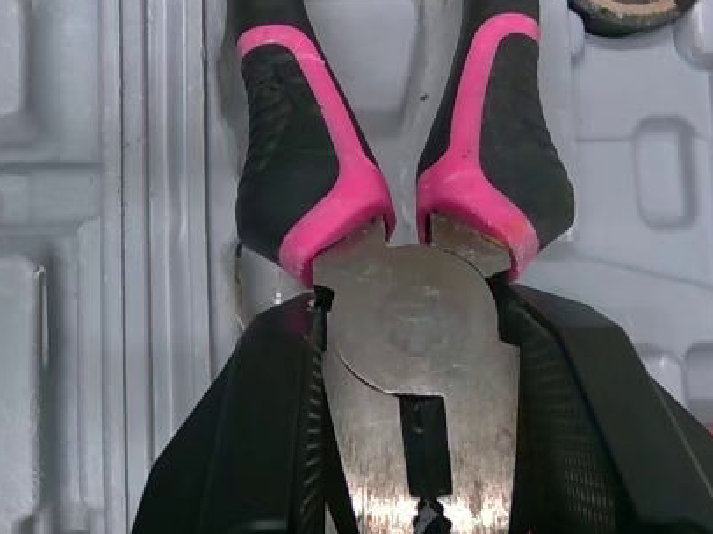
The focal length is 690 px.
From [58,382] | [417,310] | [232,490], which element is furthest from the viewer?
[58,382]

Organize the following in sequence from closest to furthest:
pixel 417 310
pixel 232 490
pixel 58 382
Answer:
pixel 232 490 < pixel 417 310 < pixel 58 382

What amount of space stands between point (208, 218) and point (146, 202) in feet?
0.04

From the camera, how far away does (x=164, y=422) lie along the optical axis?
13.1 centimetres

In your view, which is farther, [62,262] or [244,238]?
[62,262]

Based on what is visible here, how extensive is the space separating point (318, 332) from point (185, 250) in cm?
6.0

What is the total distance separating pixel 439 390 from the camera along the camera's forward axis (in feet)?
0.26

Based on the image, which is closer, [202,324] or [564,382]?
[564,382]

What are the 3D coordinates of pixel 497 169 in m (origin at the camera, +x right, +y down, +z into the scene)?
(0.020, -0.014, 0.100)

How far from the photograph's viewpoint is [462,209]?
0.10m

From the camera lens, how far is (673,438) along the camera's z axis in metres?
0.06

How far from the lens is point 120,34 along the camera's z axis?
0.13m

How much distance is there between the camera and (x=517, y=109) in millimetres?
106

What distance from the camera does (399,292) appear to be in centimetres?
8.6

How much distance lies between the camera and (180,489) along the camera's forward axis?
0.06m

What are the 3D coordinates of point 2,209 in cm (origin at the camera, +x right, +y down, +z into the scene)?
(-7.2, -1.2, 13.7)

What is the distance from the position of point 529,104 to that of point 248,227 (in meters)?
0.05

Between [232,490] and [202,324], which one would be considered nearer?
[232,490]

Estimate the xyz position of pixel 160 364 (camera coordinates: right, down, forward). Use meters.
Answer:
(-0.038, 0.019, 0.132)

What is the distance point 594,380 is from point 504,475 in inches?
0.65

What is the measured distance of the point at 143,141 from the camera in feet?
0.44

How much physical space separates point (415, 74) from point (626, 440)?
0.10 meters

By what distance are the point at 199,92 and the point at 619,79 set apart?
0.09 metres
